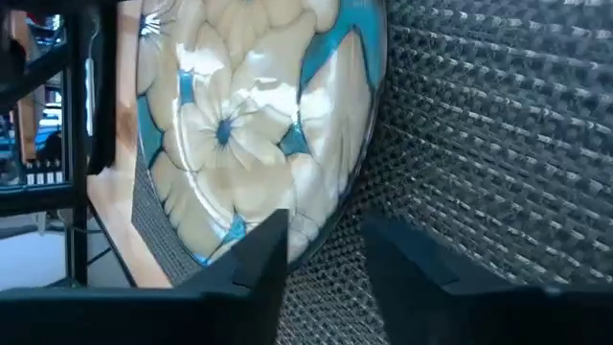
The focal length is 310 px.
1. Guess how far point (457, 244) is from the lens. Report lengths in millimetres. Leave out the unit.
114
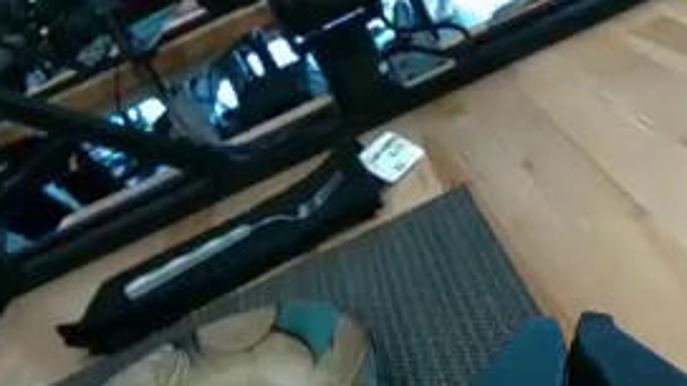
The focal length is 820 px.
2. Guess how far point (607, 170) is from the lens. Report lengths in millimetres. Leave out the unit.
475
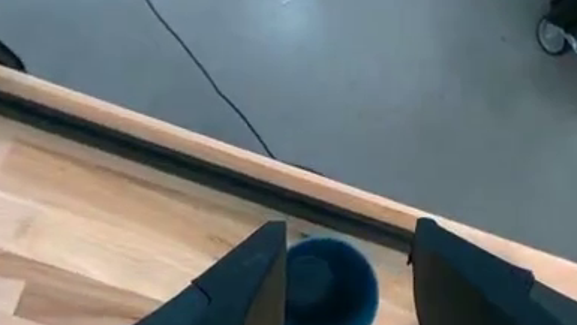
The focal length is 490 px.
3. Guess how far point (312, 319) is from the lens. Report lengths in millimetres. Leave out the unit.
394
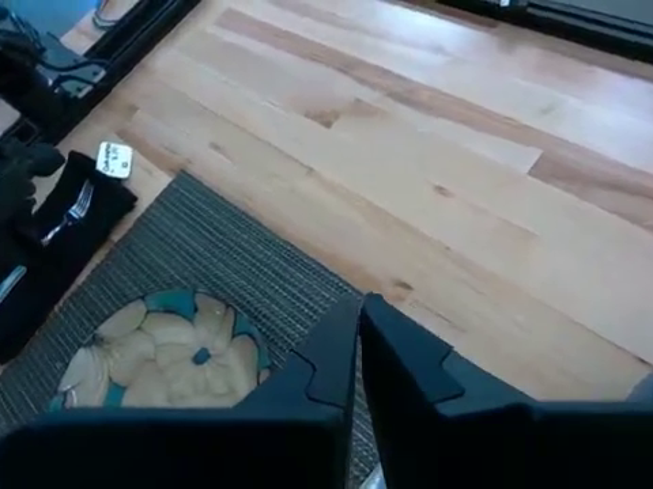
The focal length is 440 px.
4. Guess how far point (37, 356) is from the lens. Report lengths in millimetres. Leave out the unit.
450
